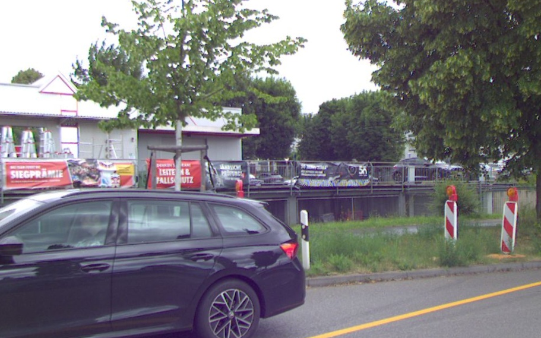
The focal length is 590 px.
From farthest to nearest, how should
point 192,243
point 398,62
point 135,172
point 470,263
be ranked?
point 135,172 > point 398,62 > point 470,263 > point 192,243

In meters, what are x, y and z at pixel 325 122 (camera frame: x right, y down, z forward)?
(7.15, -5.81, 76.16)

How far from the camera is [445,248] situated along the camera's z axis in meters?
10.8

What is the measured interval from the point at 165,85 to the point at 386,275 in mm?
4721

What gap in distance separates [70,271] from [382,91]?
11.8 metres

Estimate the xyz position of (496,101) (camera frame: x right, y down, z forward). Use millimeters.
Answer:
(5804, -1670, 15049)

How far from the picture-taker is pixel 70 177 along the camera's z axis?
58.9 feet

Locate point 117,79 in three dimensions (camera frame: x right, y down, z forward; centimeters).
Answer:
(-240, -134, 935)

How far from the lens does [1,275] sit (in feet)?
14.9

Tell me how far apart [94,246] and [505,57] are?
1052 centimetres

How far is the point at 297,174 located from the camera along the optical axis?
2298 cm

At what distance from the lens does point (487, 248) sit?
12.8 meters

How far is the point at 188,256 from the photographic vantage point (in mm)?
5316

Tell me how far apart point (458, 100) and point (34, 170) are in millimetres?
12035

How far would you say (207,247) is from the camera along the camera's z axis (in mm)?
5428

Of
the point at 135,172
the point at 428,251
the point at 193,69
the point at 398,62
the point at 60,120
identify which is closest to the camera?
the point at 193,69

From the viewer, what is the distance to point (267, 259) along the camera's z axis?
5.70 meters

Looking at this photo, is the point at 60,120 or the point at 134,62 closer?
the point at 134,62

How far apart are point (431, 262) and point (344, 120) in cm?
6204

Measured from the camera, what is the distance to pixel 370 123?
6486 centimetres

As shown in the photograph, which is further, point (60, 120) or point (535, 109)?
point (60, 120)

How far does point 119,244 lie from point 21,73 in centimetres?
5720

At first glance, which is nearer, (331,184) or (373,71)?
(373,71)
